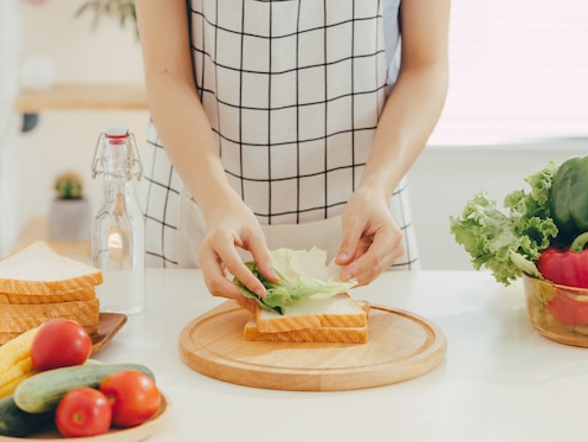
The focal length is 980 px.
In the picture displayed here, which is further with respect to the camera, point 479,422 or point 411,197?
point 411,197

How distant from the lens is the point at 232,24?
1.74 m

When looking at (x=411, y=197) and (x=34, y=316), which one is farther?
(x=411, y=197)

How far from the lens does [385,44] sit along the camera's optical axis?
1784 millimetres

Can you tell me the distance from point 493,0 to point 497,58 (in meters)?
0.19

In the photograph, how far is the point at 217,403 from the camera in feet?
3.62

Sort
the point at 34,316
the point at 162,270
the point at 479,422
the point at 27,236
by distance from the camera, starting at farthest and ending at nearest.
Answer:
the point at 27,236, the point at 162,270, the point at 34,316, the point at 479,422

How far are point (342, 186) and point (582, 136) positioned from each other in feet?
6.04

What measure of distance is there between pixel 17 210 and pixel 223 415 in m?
2.40

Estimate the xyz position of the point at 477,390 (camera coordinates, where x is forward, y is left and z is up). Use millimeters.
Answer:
(1162, -216, -199)

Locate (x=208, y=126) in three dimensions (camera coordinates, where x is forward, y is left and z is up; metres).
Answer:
(1.69, 0.15, 0.16)

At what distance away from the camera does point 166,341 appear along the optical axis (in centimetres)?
133

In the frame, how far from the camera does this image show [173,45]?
5.79 ft

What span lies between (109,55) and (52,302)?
2186 millimetres

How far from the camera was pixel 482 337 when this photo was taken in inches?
54.0

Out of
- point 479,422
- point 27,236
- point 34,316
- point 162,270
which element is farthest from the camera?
point 27,236

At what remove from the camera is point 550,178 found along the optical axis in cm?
142

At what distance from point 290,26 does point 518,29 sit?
1.78 meters

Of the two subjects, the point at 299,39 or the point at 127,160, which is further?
the point at 299,39

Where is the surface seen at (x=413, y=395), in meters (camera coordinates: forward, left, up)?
(1.14, -0.14, -0.20)

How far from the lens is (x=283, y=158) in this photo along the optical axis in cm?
178

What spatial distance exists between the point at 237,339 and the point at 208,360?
0.33ft

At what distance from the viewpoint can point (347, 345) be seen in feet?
4.13
